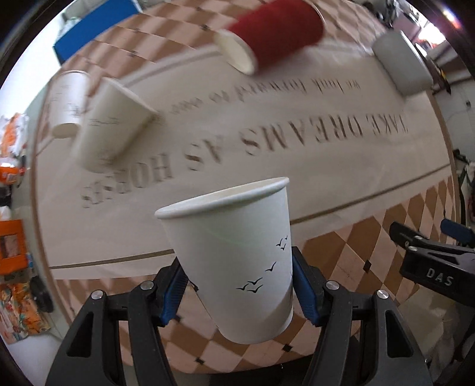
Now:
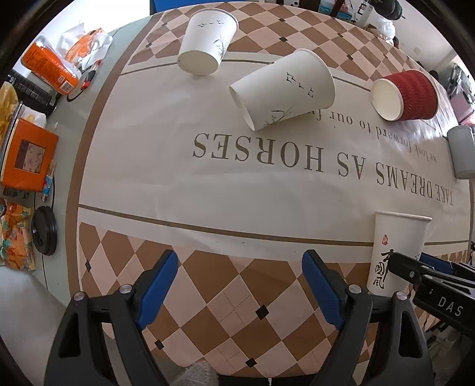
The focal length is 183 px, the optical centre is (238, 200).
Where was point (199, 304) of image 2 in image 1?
hidden
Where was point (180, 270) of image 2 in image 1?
hidden
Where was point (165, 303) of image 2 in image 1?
hidden
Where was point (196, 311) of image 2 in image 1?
hidden
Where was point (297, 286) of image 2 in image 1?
hidden
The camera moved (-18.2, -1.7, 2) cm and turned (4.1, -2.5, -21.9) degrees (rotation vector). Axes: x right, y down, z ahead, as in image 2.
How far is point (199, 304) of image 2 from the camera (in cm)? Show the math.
Match in image 1: hidden, so can't triangulate
Depth ≈ 17.3 cm
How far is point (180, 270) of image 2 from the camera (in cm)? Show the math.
Match in image 1: hidden, so can't triangulate
Depth ≈ 17.8 cm
